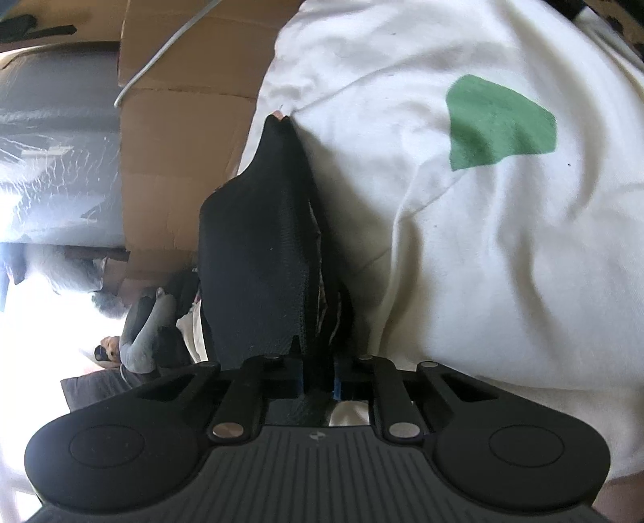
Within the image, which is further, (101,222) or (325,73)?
(101,222)

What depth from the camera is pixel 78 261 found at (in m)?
0.650

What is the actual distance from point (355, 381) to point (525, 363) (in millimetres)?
56

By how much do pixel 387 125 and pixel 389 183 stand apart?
0.103ft

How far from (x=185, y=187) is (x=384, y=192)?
48.7cm

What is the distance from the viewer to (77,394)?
0.657 m

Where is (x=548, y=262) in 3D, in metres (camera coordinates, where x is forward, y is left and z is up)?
(0.073, -0.069, 0.004)

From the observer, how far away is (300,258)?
145 mm

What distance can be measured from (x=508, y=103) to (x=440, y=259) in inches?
2.65

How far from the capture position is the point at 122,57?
0.232 meters

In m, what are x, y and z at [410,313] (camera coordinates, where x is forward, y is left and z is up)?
(0.128, -0.039, -0.017)

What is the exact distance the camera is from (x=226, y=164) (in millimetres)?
483

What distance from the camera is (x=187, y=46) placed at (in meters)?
0.258

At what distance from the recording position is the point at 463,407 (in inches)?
2.38

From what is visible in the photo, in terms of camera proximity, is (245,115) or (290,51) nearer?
(290,51)

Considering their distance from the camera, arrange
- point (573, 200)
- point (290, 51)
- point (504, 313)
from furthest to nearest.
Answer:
point (290, 51) > point (504, 313) > point (573, 200)

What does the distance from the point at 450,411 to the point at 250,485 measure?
4.7cm

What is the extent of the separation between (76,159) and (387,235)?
0.615 meters

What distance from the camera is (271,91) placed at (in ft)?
0.942

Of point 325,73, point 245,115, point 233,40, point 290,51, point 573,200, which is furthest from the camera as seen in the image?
point 245,115

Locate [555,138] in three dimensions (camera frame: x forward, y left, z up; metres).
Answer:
(0.066, -0.073, 0.043)

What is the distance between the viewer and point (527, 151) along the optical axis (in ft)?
0.253

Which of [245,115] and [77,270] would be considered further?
[77,270]
